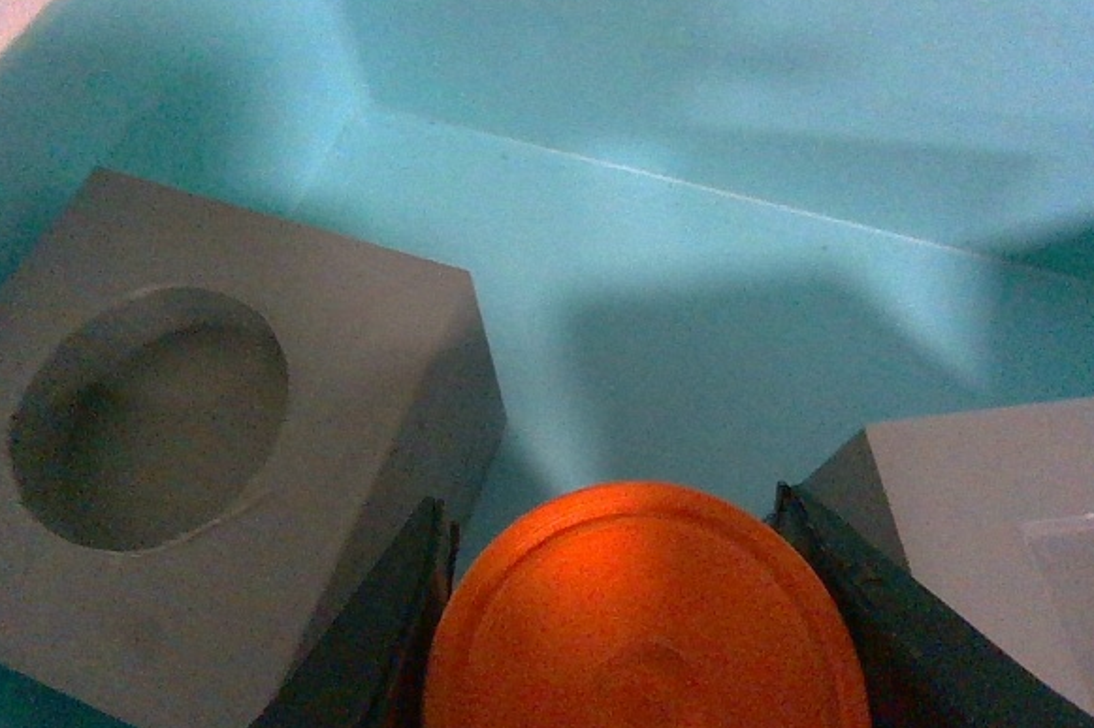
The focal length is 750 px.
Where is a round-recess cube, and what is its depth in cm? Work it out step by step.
Pixel: (164, 448)
Edges: (78, 697), (303, 225)
Apparent size = √((303 − 78)² + (697 − 225)²) = 523 px
True size ≈ 9.1 cm
Depth = focal length × true size / apparent size = 750 × 9.1 / 523 = 13.0 cm
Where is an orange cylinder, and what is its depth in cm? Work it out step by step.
Pixel: (641, 642)
Edges: (435, 633), (848, 633)
Apparent size = 848 − 435 = 413 px
True size ≈ 4.3 cm
Depth = focal length × true size / apparent size = 750 × 4.3 / 413 = 7.8 cm
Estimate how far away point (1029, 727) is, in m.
0.061
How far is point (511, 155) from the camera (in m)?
0.262
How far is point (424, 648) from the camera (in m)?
0.081
